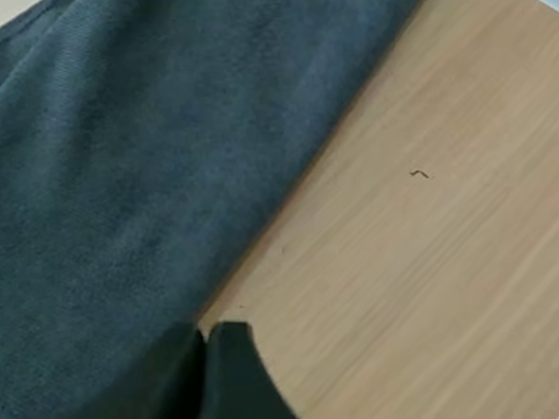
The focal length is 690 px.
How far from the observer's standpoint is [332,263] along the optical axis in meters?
0.343

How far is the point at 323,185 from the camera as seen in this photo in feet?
1.185

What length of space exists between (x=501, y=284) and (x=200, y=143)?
172 mm

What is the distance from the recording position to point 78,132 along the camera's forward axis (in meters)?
0.376

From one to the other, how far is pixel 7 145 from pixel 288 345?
188 mm

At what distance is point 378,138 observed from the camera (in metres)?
0.372

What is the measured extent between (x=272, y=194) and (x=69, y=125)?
0.396 ft

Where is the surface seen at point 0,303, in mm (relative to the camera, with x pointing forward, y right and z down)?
(333, -134, 45)

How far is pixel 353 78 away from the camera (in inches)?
15.18

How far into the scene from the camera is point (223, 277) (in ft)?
1.111

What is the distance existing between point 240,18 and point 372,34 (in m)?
0.080

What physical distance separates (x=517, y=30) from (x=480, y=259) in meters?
0.152

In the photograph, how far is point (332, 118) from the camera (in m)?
0.376

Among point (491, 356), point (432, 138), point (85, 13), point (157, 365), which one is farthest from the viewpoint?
point (85, 13)

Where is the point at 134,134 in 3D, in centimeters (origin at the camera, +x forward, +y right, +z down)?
(37.5, -7.9, -4.1)

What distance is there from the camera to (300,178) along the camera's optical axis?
0.364m

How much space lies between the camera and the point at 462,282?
1.099 ft

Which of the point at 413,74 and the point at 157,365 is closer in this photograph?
the point at 157,365

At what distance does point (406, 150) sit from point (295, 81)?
7.4 centimetres

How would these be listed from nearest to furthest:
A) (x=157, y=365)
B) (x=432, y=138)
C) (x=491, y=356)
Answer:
(x=157, y=365)
(x=491, y=356)
(x=432, y=138)

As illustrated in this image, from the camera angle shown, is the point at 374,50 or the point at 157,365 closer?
the point at 157,365

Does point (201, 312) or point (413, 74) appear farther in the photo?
point (413, 74)

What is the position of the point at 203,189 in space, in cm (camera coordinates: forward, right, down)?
(35.9, -3.9, -1.1)
